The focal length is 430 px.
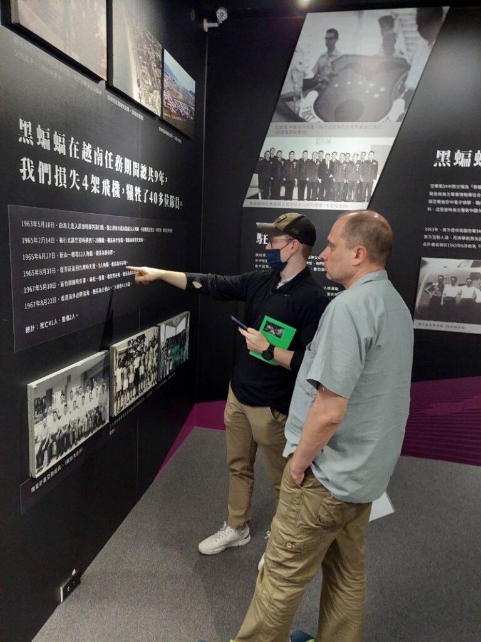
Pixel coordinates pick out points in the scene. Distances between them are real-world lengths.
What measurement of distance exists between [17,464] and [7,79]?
1.21 m

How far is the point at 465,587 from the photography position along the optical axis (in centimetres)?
202

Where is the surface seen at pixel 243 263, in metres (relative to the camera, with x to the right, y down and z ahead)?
(0.03, -0.43, 3.21)

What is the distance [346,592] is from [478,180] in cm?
261

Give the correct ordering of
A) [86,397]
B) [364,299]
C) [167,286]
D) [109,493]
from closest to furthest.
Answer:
[364,299] < [86,397] < [109,493] < [167,286]

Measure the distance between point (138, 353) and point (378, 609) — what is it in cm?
160

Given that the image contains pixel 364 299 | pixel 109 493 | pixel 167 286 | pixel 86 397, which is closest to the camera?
pixel 364 299

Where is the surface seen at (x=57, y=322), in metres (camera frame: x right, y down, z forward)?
(-0.67, 0.01, 1.58)

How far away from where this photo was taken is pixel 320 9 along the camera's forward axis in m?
2.78

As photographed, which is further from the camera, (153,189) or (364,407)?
(153,189)

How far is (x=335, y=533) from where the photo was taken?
1335mm

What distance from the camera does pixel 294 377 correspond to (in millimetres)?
1872

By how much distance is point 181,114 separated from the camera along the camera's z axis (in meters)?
2.58

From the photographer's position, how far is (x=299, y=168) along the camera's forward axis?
301cm

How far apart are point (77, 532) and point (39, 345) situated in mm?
908

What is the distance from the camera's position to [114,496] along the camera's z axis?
218 centimetres

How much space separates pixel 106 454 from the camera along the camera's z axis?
2047 millimetres

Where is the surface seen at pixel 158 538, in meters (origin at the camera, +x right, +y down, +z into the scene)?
(-0.42, 1.11, 2.21)

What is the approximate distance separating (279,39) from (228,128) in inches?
25.3

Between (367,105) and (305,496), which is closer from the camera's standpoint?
(305,496)

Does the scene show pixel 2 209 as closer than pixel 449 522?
Yes

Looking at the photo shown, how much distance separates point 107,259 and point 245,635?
150 cm

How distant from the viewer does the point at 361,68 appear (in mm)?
2816
